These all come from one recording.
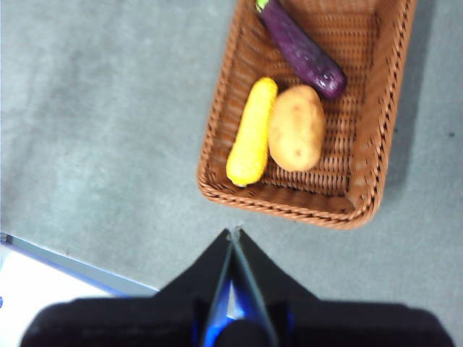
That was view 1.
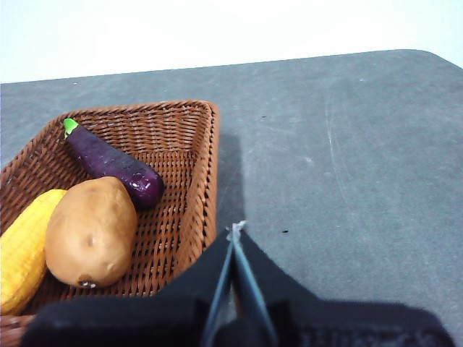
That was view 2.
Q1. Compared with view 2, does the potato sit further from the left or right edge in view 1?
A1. Left

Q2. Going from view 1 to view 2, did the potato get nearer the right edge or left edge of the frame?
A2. Left edge

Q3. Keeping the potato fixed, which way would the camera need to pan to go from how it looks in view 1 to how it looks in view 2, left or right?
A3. Right

